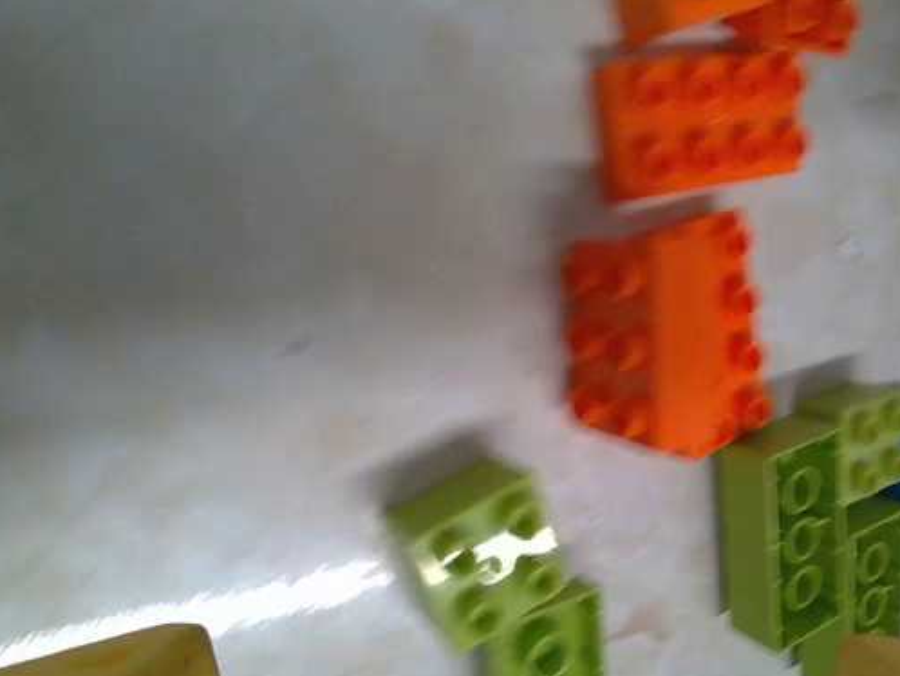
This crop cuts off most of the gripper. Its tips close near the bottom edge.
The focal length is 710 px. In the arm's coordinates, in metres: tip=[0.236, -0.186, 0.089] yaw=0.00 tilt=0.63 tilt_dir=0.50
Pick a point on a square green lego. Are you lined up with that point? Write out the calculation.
Square green lego: pixel (478, 553)
Where the gripper would land if it went straight down: (341, 512)
Gap right in the picture ≈ 0.022 m
Gap up in the picture ≈ -0.006 m
Picture right, in the arm's axes = (cos(yaw), sin(yaw)) = (cos(0.00), sin(0.00)) = (1.000, 0.000)
Picture up, in the arm's axes = (-sin(yaw), cos(yaw)) = (0.000, 1.000)
Move = gap right × picture right + gap up × picture up = 0.022 × (1.000, 0.000) + (-0.006) × (0.000, 1.000) = (0.022, -0.006) m
Goal = tip + move = (0.236, -0.186) + (0.022, -0.006) = (0.258, -0.192) m
Length of the move = √(0.022² + (-0.006)²) = 0.023 m
Lined up (within 0.02 m)? 0.023 ≥ 0.02, so no
